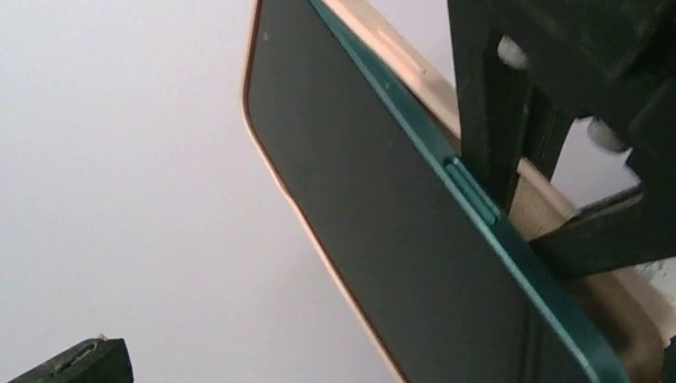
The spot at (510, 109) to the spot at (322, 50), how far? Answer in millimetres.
61 mm
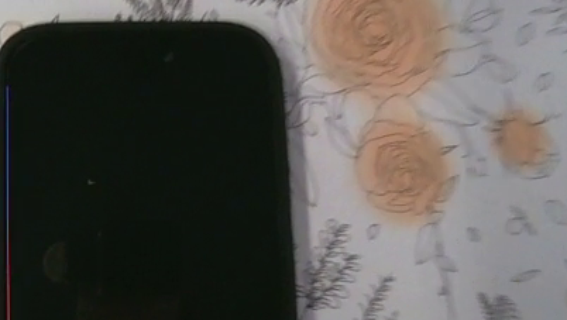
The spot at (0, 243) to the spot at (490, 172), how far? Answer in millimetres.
139 mm
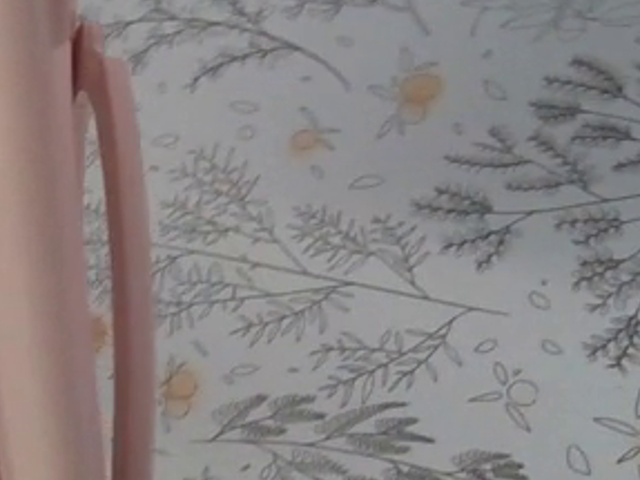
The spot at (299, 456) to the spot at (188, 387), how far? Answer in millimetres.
45 mm
